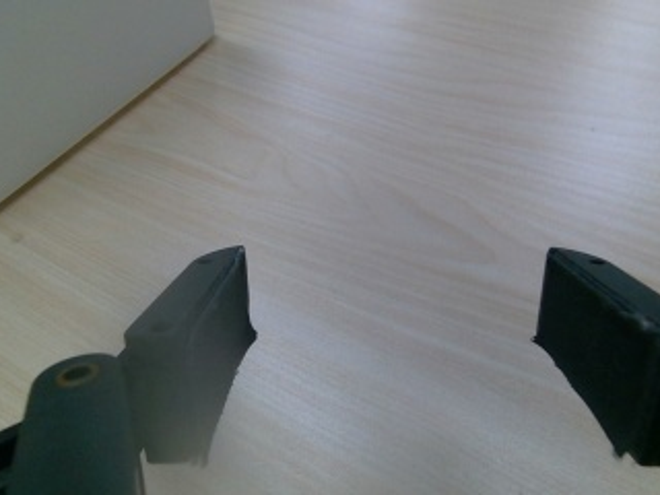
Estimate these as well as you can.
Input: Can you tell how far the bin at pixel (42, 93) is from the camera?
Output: ~0.22m.
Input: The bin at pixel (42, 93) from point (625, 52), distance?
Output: ~0.34m.
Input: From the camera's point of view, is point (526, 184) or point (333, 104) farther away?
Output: Point (333, 104).
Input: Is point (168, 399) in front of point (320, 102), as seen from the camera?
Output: Yes.
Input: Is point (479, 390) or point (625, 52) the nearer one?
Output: Point (479, 390).
